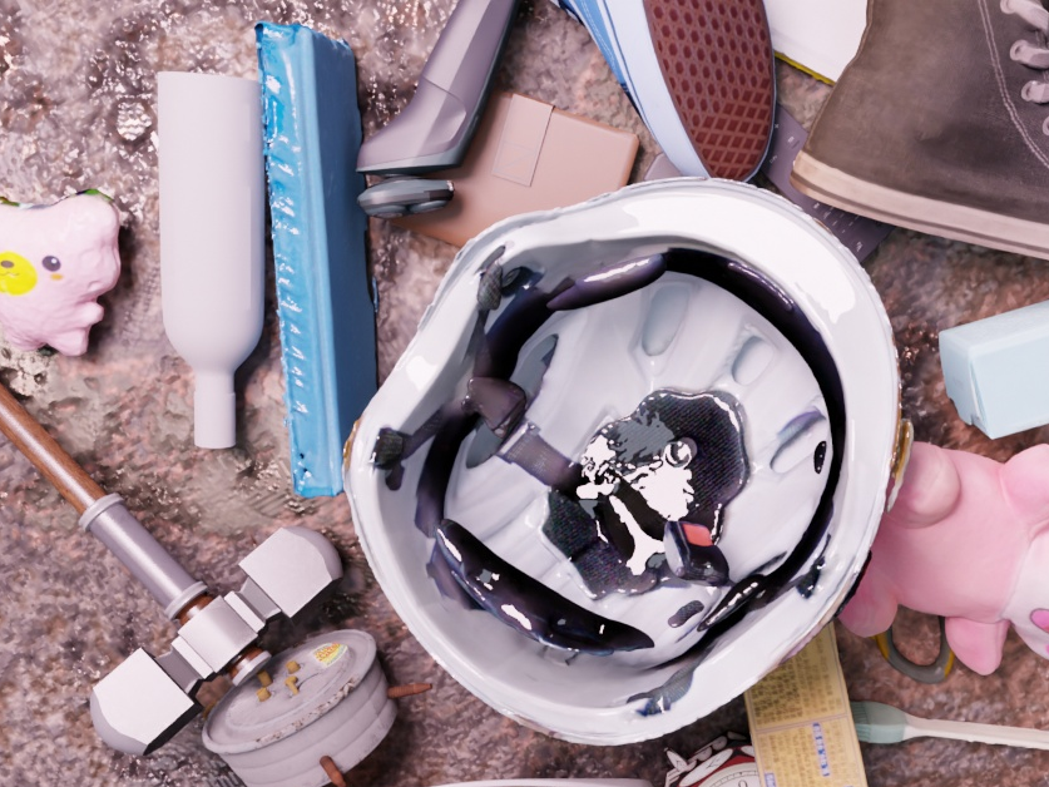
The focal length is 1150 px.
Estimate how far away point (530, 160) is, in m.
0.614
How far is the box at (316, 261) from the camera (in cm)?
59.7
